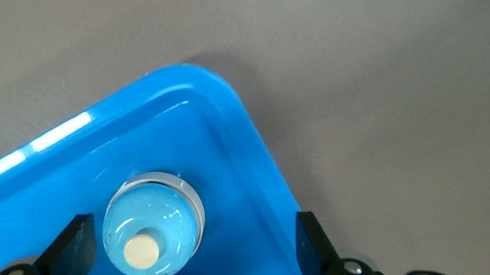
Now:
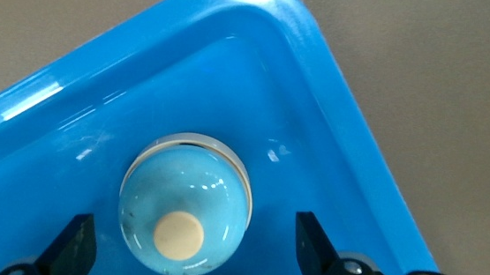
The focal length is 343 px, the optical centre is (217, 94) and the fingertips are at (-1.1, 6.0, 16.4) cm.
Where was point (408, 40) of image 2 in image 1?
[322, 100]
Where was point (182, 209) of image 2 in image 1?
[144, 232]
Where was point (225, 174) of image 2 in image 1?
[180, 206]
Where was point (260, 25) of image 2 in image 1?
[200, 98]
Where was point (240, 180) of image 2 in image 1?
[193, 208]
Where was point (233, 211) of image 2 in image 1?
[185, 231]
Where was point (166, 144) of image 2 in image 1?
[138, 181]
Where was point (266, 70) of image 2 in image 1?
[208, 128]
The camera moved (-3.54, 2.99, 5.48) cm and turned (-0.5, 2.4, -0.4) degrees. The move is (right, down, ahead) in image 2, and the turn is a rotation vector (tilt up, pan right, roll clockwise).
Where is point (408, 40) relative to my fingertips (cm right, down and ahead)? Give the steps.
Same point in image 1: (322, 100)
Lens distortion: small
Corrected for the turn = (322, 100) rotated by (0.5, -2.4, 0.4) degrees = (306, 98)
Disparity in x = 306 − 408 = -102 px
Pixels from centre = 306 − 217 = 89 px
Depth = (focal length × move right − pixels from centre × move ahead) ÷ disparity = (343 × (-3.54) − 89 × 5.48) ÷ (-102) = (-1214.22 − 487.72) ÷ (-102) = -1701.94 ÷ (-102) = 16.7 cm
Right of the camera = (x − centre x) × depth ÷ focal length = (408 − 217) × 16.7 ÷ 343 = 9.3 cm
Down from the camera = (y − centre y) × depth ÷ focal length = (40 − 94) × 16.7 ÷ 343 = -2.6 cm
Offset = (right, down, depth) − fingertips = (9.3, -2.6, 16.7) − (-1.1, 6.0, 16.4) = (10.4, -8.6, 0.3) cm
Between the fingers? no
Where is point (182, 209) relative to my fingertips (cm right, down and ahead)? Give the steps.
Same point in image 1: (144, 232)
Lens distortion: small
Corrected for the turn = (144, 232) rotated by (0.5, -2.4, 0.4) degrees = (128, 229)
Disparity in x = 128 − 182 = -54 px
Pixels from centre = 128 − 217 = -89 px
Depth = (focal length × move right − pixels from centre × move ahead) ÷ disparity = (343 × (-3.54) − (-89) × 5.48) ÷ (-54) = (-1214.22 − (-487.72)) ÷ (-54) = -726.5 ÷ (-54) = 13.5 cm
Right of the camera = (x − centre x) × depth ÷ focal length = (182 − 217) × 13.5 ÷ 343 = -1.4 cm
Down from the camera = (y − centre y) × depth ÷ focal length = (209 − 94) × 13.5 ÷ 343 = 4.5 cm
Offset = (right, down, depth) − fingertips = (-1.4, 4.5, 13.5) − (-1.1, 6.0, 16.4) = (-0.3, -1.5, -2.9) cm
Between the fingers? maybe
